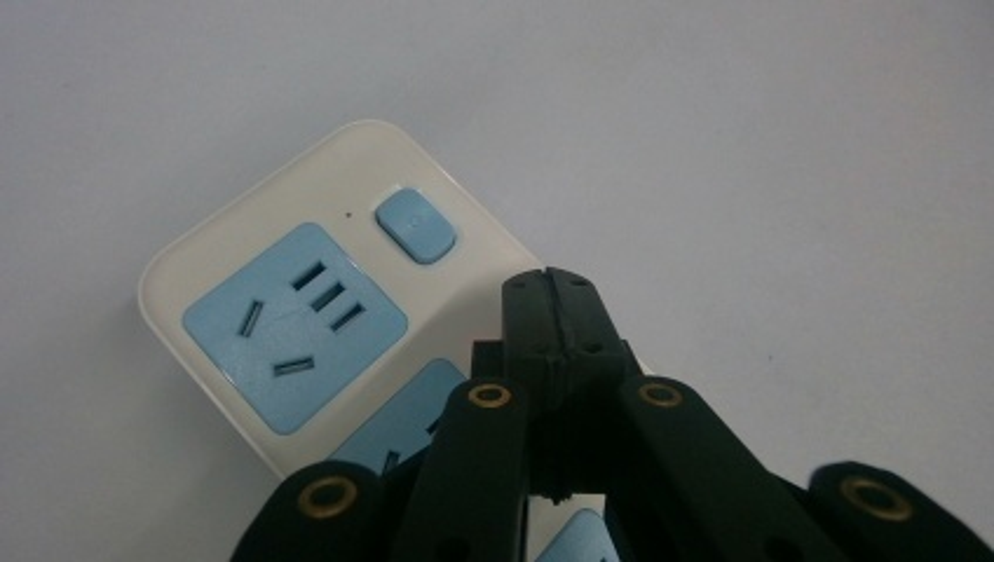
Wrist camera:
How far into the scene is the blue switch button at (411, 221), counting from the camera? [mm] Return JSON.
Answer:
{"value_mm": 115}
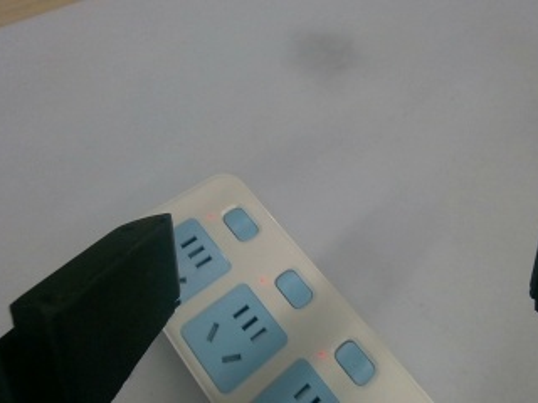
How far into the scene is the power strip, counting from the camera? [mm] Return JSON.
Answer:
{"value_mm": 161}
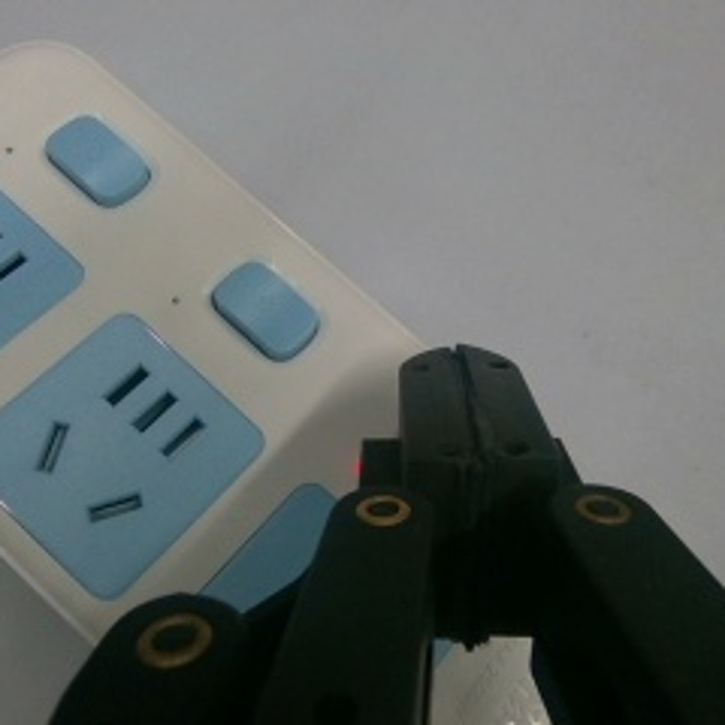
How far into the scene is the blue switch button at (98, 158), counting from the camera? [mm] Return JSON.
Answer:
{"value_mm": 118}
